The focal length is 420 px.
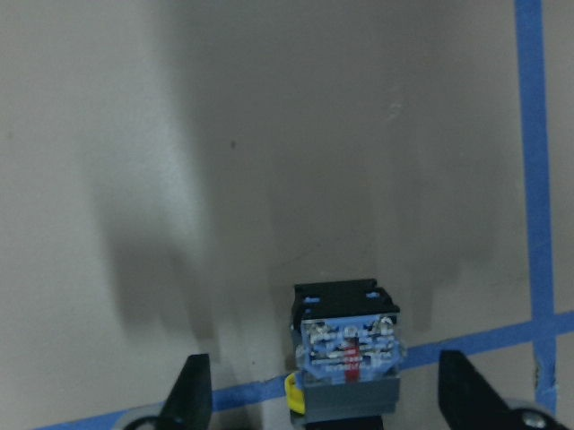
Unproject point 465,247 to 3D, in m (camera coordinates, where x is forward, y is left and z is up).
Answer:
(0.163, -0.069, -0.012)

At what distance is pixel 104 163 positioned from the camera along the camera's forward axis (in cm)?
14.3

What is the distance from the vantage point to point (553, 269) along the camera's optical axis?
0.555 ft

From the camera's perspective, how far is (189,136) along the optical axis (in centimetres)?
14.3

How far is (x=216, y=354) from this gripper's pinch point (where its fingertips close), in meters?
0.042

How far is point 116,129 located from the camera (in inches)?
5.54

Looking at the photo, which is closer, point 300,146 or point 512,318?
point 300,146

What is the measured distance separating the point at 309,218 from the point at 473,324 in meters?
0.083

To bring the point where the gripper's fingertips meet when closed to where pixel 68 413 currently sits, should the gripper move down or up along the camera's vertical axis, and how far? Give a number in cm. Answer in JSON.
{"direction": "down", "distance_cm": 2.1}

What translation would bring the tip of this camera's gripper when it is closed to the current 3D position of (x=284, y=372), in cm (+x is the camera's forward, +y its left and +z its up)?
(0.9, 1.4, -0.6)

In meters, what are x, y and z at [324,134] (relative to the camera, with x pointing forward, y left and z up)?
(0.148, -0.012, 0.029)

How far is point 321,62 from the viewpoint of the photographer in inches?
5.57

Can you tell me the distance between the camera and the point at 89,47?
13.3 cm

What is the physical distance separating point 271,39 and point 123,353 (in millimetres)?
128

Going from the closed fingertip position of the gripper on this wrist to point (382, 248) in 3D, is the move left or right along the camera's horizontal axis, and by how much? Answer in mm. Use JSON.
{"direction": "right", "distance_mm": 23}

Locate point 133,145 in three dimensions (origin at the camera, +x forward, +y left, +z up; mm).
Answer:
(143, 54, 24)

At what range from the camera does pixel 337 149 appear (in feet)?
0.490

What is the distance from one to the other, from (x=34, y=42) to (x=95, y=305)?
9.2 centimetres

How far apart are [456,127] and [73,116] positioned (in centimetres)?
13.3

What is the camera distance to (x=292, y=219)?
154 millimetres

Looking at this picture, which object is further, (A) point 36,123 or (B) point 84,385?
(B) point 84,385

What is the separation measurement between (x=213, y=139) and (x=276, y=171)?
0.98 inches

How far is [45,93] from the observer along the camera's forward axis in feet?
0.445

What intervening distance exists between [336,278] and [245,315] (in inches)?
1.51

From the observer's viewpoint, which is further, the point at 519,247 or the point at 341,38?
the point at 519,247
